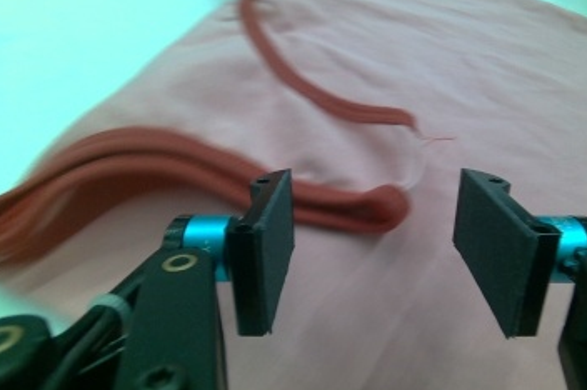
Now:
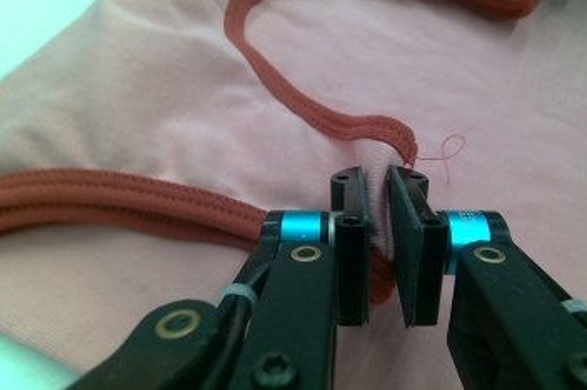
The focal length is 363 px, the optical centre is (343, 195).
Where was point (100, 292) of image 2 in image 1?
hidden
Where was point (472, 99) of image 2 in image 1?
[536, 163]
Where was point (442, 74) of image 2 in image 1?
[506, 137]
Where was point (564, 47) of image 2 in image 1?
out of view
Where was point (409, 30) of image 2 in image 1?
[473, 94]
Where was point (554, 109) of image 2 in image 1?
out of view
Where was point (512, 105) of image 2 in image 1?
[575, 170]
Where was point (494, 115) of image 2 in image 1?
[557, 180]
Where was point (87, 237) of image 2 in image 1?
hidden
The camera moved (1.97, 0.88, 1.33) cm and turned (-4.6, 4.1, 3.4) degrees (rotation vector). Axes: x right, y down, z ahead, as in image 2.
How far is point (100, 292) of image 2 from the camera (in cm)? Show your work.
Same point in image 1: hidden, so can't triangulate
Estimated depth ~ 8.9 cm
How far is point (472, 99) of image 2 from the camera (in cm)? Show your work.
Same point in image 1: (536, 163)
Lens distortion: small
With the camera's turn undone = (536, 163) rotated by (4.6, -4.1, -3.4) degrees = (503, 125)
Disparity in x = 503 - 472 = 31 px
Pixels from centre = 503 - 343 = 160 px
Depth = (focal length * move right - pixels from centre * move ahead) / disparity = (363 * 1.97 - 160 * 1.33) / 31 = (715.11 - 212.8) / 31 = 502.31 / 31 = 16.2 cm
